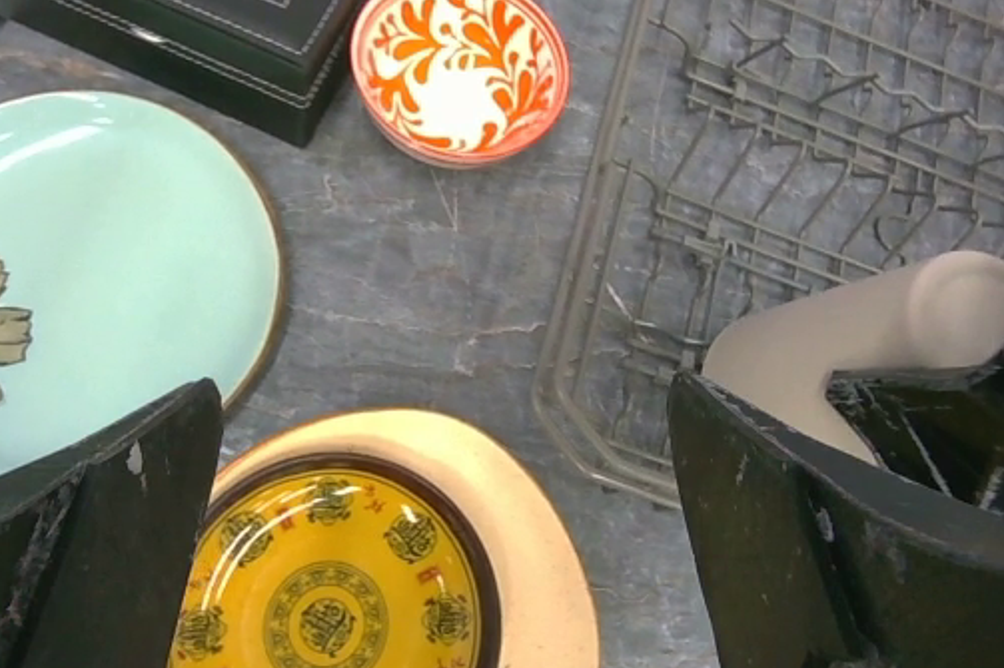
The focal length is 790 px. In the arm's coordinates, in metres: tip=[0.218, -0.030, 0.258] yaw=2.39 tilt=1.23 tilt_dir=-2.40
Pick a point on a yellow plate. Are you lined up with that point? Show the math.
Yellow plate: pixel (326, 629)
Spot straight below the gripper: (355, 506)
Error right in the picture ≈ -0.012 m
Error up in the picture ≈ -0.053 m
Picture right, in the arm's axes = (cos(yaw), sin(yaw)) = (cos(2.39), sin(2.39)) = (-0.731, 0.683)
Picture up, in the arm's axes = (-sin(yaw), cos(yaw)) = (-0.683, -0.731)
Move = error right × picture right + error up × picture up = -0.012 × (-0.731, 0.683) + (-0.053) × (-0.683, -0.731) = (0.045, 0.031) m
Target = tip + move = (0.218, -0.030) + (0.045, 0.031) = (0.263, 0.001) m
Distance to move = √(0.045² + 0.031²) = 0.055 m
Lined up (within 0.02 m)? 0.055 ≥ 0.02, so no
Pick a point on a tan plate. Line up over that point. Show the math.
Tan plate: pixel (559, 569)
Spot straight below the gripper: (355, 506)
Error right in the picture ≈ 0.095 m
Error up in the picture ≈ -0.029 m
Picture right, in the arm's axes = (cos(yaw), sin(yaw)) = (cos(2.39), sin(2.39)) = (-0.731, 0.683)
Picture up, in the arm's axes = (-sin(yaw), cos(yaw)) = (-0.683, -0.731)
Move = error right × picture right + error up × picture up = 0.095 × (-0.731, 0.683) + (-0.029) × (-0.683, -0.731) = (-0.050, 0.086) m
Target = tip + move = (0.218, -0.030) + (-0.050, 0.086) = (0.168, 0.056) m
Distance to move = √((-0.050)² + 0.086²) = 0.099 m
Lined up to begin with (within 0.02 m)? 0.099 ≥ 0.02, so no
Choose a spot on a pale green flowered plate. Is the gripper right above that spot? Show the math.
Pale green flowered plate: pixel (64, 280)
Spot straight below the gripper: (355, 506)
Error right in the picture ≈ -0.147 m
Error up in the picture ≈ 0.108 m
Picture right, in the arm's axes = (cos(yaw), sin(yaw)) = (cos(2.39), sin(2.39)) = (-0.731, 0.683)
Picture up, in the arm's axes = (-sin(yaw), cos(yaw)) = (-0.683, -0.731)
Move = error right × picture right + error up × picture up = -0.147 × (-0.731, 0.683) + 0.108 × (-0.683, -0.731) = (0.034, -0.179) m
Target = tip + move = (0.218, -0.030) + (0.034, -0.179) = (0.252, -0.209) m
Distance to move = √(0.034² + (-0.179)²) = 0.182 m
Lined up (within 0.02 m)? 0.182 ≥ 0.02, so no
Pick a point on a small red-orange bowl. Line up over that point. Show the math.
Small red-orange bowl: pixel (460, 64)
Spot straight below the gripper: (355, 506)
Error right in the picture ≈ 0.051 m
Error up in the picture ≈ 0.247 m
Picture right, in the arm's axes = (cos(yaw), sin(yaw)) = (cos(2.39), sin(2.39)) = (-0.731, 0.683)
Picture up, in the arm's axes = (-sin(yaw), cos(yaw)) = (-0.683, -0.731)
Move = error right × picture right + error up × picture up = 0.051 × (-0.731, 0.683) + 0.247 × (-0.683, -0.731) = (-0.206, -0.146) m
Target = tip + move = (0.218, -0.030) + (-0.206, -0.146) = (0.012, -0.176) m
Distance to move = √((-0.206)² + (-0.146)²) = 0.252 m
Lined up to begin with (within 0.02 m)? 0.252 ≥ 0.02, so no
